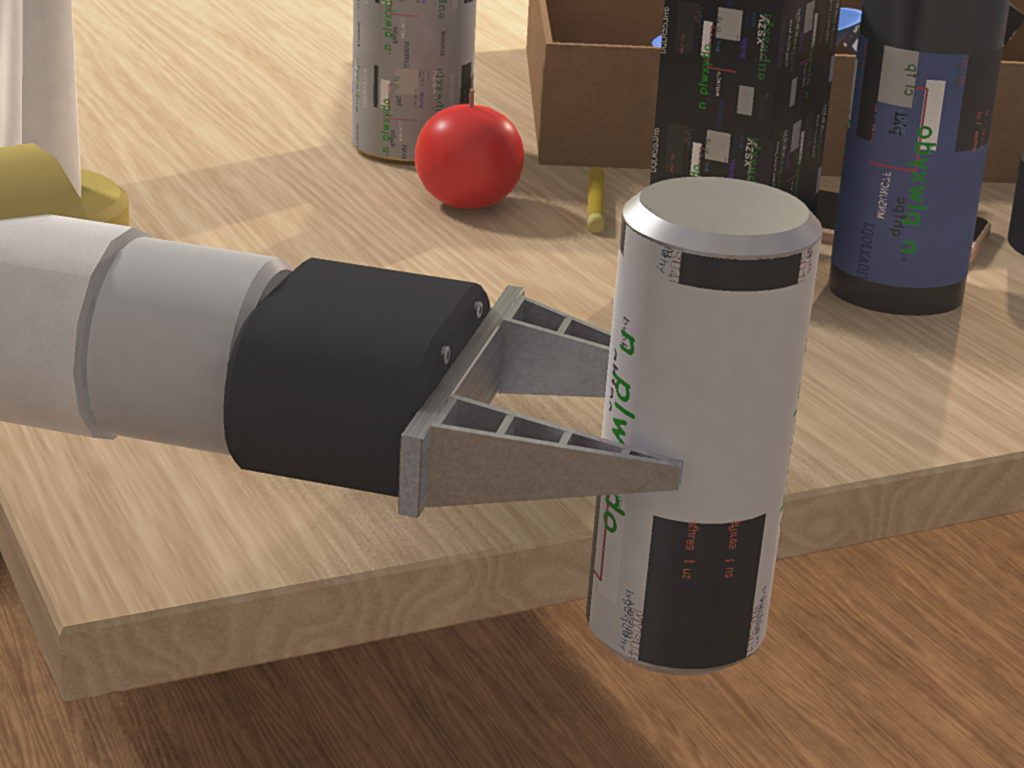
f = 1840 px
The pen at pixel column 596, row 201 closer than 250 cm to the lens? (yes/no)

Yes.

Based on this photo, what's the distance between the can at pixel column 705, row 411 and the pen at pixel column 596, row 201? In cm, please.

56.3

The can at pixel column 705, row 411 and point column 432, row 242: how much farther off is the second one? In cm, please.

50.5

